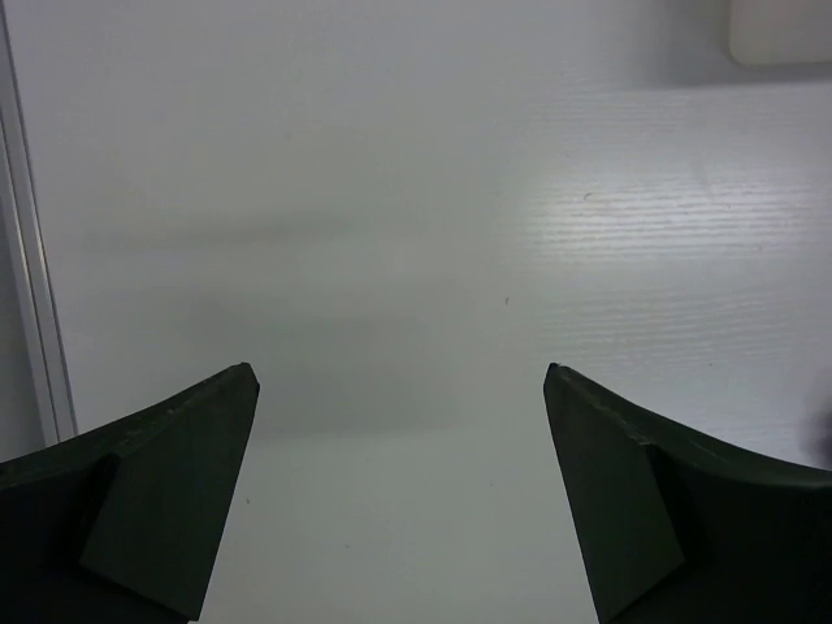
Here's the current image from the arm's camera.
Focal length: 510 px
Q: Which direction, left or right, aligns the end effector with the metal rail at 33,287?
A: Left.
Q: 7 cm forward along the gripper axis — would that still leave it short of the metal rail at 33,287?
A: Yes.
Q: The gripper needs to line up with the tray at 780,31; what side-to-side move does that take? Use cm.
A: 19.6 cm right.
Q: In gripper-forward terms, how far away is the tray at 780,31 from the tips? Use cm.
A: Approximately 19.8 cm.
